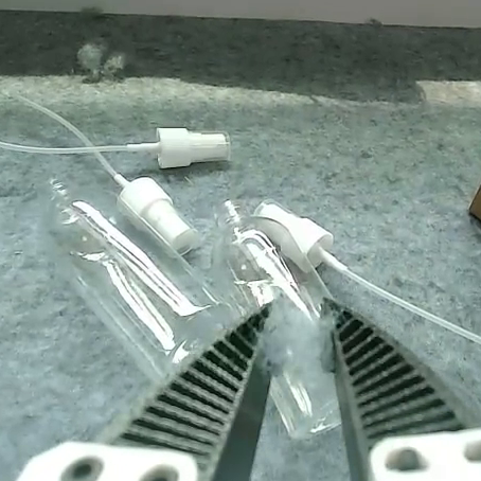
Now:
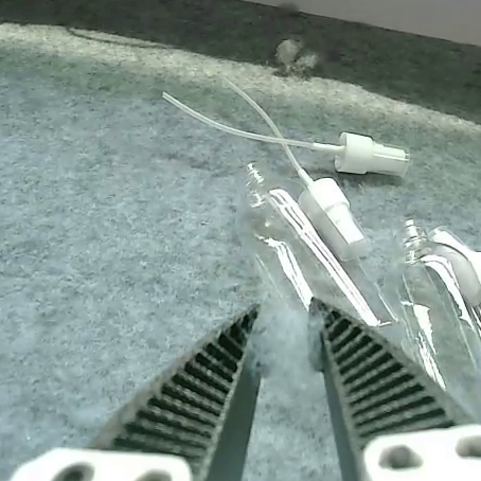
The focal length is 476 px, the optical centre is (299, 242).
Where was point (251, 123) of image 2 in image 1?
[63, 137]
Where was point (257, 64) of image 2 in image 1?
[63, 74]
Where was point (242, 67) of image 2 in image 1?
[46, 81]
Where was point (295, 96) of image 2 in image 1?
[109, 101]
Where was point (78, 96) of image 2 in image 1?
out of view
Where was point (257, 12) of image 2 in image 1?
[58, 21]
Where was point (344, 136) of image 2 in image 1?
[158, 132]
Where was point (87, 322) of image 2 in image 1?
out of view
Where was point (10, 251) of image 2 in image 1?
out of view
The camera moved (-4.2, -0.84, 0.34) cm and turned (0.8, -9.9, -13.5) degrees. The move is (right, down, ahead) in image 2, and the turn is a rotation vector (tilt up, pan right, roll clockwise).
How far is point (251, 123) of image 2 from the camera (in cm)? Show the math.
Match in image 1: (63, 137)
Lens distortion: small
With the camera's turn undone = (63, 137) rotated by (-0.8, 9.9, 13.5) degrees = (186, 111)
Parallax in x = 186 - 251 = -65 px
Pixels from centre = 186 - 299 = -113 px
Depth = (focal length * move right - pixels from centre * move ahead) / parallax = (476 * (-4.2) - (-113) * 0.34) / (-65) = (-1999.2 - (-38.42)) / (-65) = -1960.78 / (-65) = 30.2 cm
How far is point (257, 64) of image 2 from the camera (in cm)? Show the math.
Match in image 1: (63, 74)
Lens distortion: small
With the camera's turn undone = (63, 74) rotated by (-0.8, 9.9, 13.5) degrees = (199, 53)
Parallax in x = 199 - 257 = -58 px
Pixels from centre = 199 - 299 = -100 px
Depth = (focal length * move right - pixels from centre * move ahead) / parallax = (476 * (-4.2) - (-100) * 0.34) / (-58) = (-1999.2 - (-34)) / (-58) = -1965.2 / (-58) = 33.9 cm
